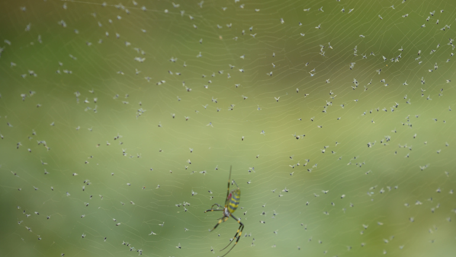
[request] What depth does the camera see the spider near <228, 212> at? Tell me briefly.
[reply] It's 0.291 m away.
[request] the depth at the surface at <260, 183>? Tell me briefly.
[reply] Depth: 0.304 m.
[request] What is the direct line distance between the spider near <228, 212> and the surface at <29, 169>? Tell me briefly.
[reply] Roughly 0.150 m.
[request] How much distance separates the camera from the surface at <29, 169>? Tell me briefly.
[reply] Depth: 0.291 m.
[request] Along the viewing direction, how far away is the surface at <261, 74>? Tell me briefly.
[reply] Close to 0.305 m.
